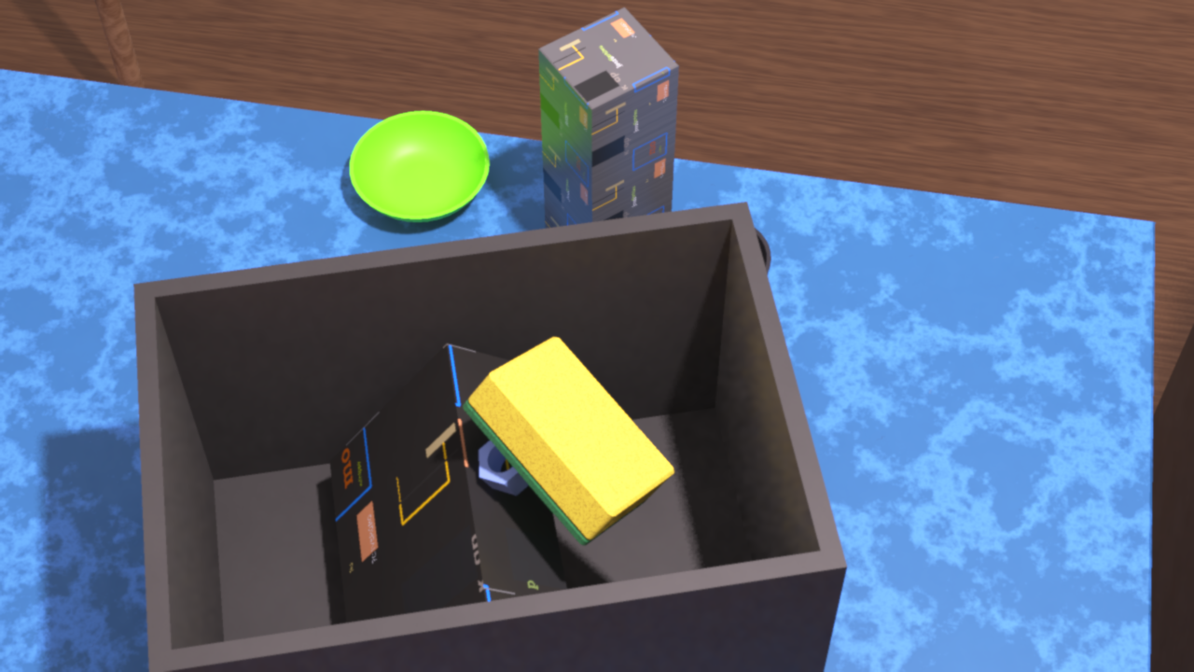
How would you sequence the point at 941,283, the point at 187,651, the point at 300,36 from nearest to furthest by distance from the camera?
the point at 187,651, the point at 941,283, the point at 300,36

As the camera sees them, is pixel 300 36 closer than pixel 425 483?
No

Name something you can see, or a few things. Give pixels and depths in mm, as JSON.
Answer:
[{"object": "box", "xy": [607, 123], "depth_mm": 1299}, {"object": "sponge", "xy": [568, 439], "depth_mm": 1120}]

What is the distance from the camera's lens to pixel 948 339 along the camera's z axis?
4.630 ft

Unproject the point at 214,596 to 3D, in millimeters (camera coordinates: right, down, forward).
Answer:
(-248, 169, 1250)

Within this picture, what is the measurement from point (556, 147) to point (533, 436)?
316mm

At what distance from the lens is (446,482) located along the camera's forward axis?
3.867 feet

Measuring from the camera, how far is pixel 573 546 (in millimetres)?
1310

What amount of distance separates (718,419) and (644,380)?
71 mm

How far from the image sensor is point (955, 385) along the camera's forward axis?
138.8 centimetres

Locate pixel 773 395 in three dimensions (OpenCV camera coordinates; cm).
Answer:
(10.4, 3.5, 113.9)

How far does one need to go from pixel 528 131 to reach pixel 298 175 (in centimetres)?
92.1

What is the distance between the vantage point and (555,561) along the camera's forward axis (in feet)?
3.826

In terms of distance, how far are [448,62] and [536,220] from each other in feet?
3.398

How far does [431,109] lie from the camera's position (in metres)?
2.420

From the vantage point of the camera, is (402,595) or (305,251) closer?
(402,595)

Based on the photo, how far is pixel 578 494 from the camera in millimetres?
1110

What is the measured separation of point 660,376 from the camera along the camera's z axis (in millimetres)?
1328
